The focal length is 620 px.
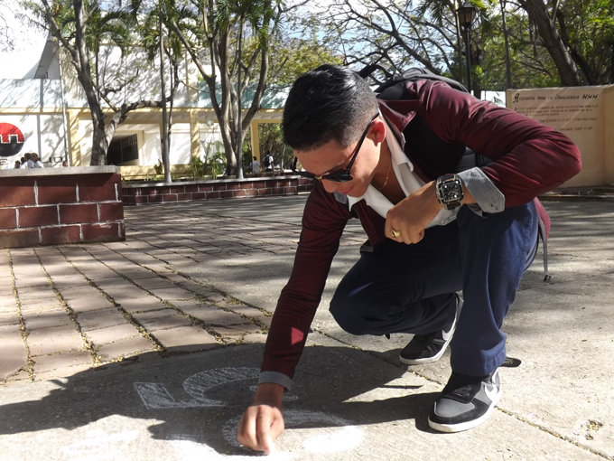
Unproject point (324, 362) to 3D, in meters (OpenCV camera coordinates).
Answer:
(0.08, 0.57, 2.67)

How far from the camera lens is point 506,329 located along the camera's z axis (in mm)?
2994

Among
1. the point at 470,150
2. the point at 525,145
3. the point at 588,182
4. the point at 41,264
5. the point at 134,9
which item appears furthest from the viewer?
the point at 134,9

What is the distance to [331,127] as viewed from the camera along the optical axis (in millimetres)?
1815

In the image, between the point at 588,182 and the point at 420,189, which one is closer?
the point at 420,189

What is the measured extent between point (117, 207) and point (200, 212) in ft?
15.6

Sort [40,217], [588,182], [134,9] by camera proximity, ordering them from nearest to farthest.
[40,217], [588,182], [134,9]

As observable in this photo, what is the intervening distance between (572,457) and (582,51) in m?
16.4

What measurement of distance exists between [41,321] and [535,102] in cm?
1055

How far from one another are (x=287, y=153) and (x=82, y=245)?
41.8 m

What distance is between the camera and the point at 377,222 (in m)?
2.35

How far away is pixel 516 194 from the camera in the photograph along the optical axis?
72.2 inches

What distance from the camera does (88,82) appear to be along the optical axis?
1775 cm

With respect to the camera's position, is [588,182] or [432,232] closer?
[432,232]

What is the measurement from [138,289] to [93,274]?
926mm

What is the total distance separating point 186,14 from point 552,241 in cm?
1612

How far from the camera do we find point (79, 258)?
20.0ft

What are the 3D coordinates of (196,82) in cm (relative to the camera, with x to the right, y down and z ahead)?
(-526, -702, 2944)

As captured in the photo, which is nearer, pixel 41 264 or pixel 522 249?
pixel 522 249

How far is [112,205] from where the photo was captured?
7.34m

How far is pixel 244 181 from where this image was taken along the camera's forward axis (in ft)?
58.4

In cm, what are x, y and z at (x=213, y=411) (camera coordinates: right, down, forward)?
(-33, 65, 221)

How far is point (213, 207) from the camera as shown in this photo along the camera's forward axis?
1368 centimetres
